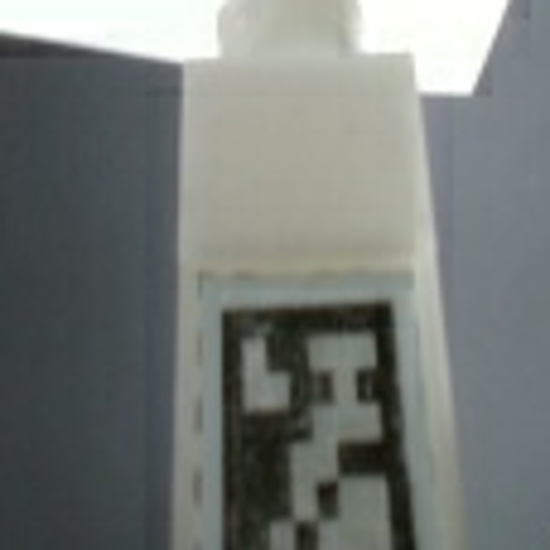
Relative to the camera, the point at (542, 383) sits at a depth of 29.6 cm.
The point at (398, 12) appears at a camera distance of 16.2 cm.
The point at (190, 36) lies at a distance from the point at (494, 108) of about 10.3 cm.
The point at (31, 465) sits 29.9 cm from the camera.
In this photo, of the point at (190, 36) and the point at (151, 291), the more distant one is the point at (151, 291).
